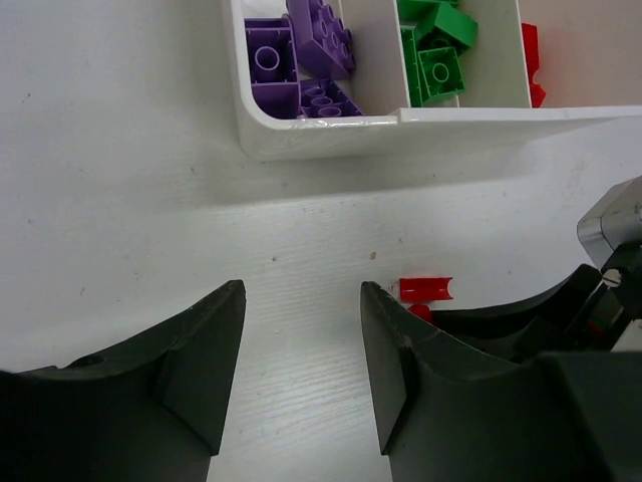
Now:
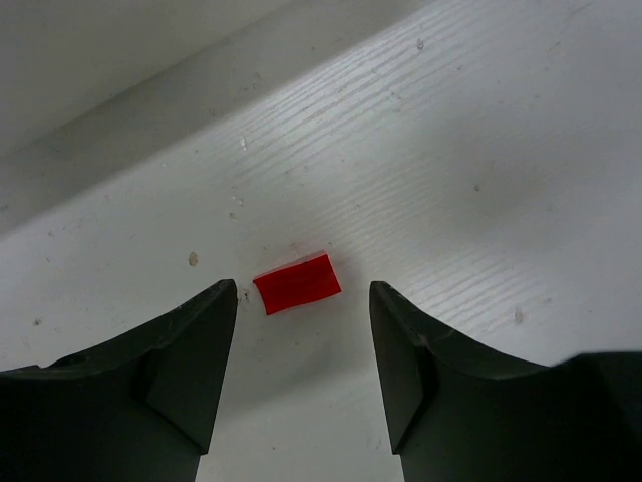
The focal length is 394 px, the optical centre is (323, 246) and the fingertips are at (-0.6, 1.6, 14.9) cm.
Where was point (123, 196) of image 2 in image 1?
[350, 206]
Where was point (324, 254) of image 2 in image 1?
[450, 277]
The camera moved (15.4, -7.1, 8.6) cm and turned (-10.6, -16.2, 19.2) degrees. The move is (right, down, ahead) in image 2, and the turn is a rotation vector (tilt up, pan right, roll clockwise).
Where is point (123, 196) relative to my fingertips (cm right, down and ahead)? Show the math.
In image 1: (350, 206)
Lens distortion: small
Without the rotation = (350, 206) rotated by (10.6, 16.2, -19.2) degrees = (439, 99)
Disparity in x = 439 − 123 = 316 px
Pixels from centre = 439 − 323 = 116 px
Depth = (focal length × move right − pixels from centre × move ahead) ÷ disparity = (394 × 15.4 − 116 × 8.6) ÷ 316 = (6067.6 − 997.6) ÷ 316 = 5070 ÷ 316 = 16.0 cm
Right of the camera = (x − centre x) × depth ÷ focal length = (123 − 323) × 16.0 ÷ 394 = -8.1 cm
Down from the camera = (y − centre y) × depth ÷ focal length = (196 − 246) × 16.0 ÷ 394 = -2.0 cm
From the fingertips = (right, down, depth) − fingertips = (-8.1, -2.0, 16.0) − (-0.6, 1.6, 14.9) = (-7.5, -3.6, 1.1) cm
Between the fingers? no
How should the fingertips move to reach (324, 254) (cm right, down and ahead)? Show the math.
In image 1: (450, 277)
Lens distortion: small
Without the rotation = (450, 277) rotated by (10.6, 16.2, -19.2) degrees = (581, 132)
Disparity in x = 581 − 324 = 257 px
Pixels from centre = 581 − 323 = 258 px
Depth = (focal length × move right − pixels from centre × move ahead) ÷ disparity = (394 × 15.4 − 258 × 8.6) ÷ 257 = (6067.6 − 2218.8) ÷ 257 = 3848.8 ÷ 257 = 15.0 cm
Right of the camera = (x − centre x) × depth ÷ focal length = (324 − 323) × 15.0 ÷ 394 = 0.0 cm
Down from the camera = (y − centre y) × depth ÷ focal length = (254 − 246) × 15.0 ÷ 394 = 0.3 cm
From the fingertips = (right, down, depth) − fingertips = (0.0, 0.3, 15.0) − (-0.6, 1.6, 14.9) = (0.6, -1.3, 0.1) cm
Between the fingers? maybe
